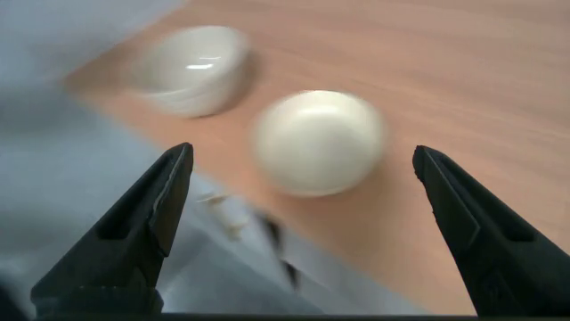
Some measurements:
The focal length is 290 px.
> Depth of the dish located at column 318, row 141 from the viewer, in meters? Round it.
0.31 meters.
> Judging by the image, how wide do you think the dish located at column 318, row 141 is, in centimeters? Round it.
14 centimeters.
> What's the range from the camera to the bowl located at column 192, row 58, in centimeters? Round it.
42 centimeters.
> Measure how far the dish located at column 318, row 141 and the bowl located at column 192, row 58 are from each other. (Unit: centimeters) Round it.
24 centimeters.
